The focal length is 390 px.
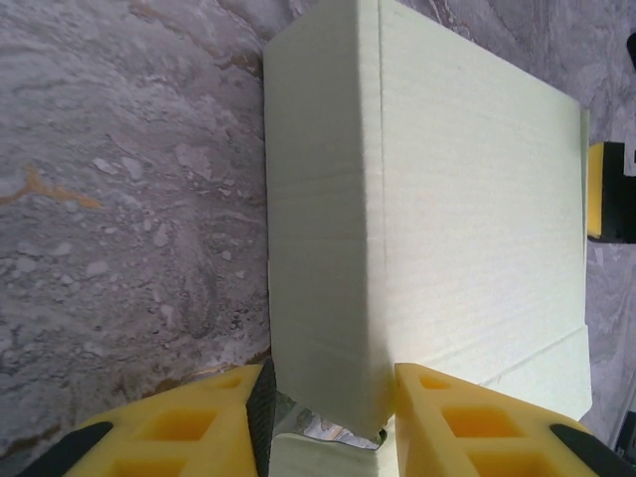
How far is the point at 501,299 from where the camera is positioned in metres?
0.13

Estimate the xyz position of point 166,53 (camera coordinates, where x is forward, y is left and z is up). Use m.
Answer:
(0.095, 0.038, 0.046)

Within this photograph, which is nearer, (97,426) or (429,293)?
(97,426)

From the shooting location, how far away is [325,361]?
9.5 centimetres

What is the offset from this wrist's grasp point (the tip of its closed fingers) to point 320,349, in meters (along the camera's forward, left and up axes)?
(0.004, 0.002, 0.008)

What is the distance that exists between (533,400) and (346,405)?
9.4 centimetres

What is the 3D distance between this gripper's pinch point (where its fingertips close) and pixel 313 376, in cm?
0.7

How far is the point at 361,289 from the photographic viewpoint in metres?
0.09

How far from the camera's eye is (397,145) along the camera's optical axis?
9.1 cm

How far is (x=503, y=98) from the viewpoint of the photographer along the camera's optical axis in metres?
0.13

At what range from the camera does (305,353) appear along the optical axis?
101mm

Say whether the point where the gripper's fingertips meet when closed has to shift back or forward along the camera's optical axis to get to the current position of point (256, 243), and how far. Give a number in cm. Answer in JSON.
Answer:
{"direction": "forward", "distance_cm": 2.0}

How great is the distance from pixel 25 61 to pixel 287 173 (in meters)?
0.06

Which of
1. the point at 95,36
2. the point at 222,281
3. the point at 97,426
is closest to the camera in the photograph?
the point at 97,426

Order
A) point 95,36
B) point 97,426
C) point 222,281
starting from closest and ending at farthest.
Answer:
point 97,426
point 95,36
point 222,281

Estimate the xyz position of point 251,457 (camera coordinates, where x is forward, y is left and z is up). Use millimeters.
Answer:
(73, 13, -41)

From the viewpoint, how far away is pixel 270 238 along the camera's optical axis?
0.369ft

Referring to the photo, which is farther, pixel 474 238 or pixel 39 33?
pixel 474 238

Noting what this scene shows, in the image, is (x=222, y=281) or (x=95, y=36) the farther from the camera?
(x=222, y=281)

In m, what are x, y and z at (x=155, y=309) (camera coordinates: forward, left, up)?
(0.093, 0.040, -0.017)

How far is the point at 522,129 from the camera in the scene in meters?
0.14

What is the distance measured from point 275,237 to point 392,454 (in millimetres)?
62

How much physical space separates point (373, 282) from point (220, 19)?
82 mm

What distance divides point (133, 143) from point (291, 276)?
5.0cm

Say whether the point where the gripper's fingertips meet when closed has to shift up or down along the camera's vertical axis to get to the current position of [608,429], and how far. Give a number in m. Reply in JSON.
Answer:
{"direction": "down", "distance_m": 0.167}

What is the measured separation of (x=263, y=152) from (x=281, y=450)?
8.7 centimetres

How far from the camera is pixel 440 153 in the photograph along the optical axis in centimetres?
10.3
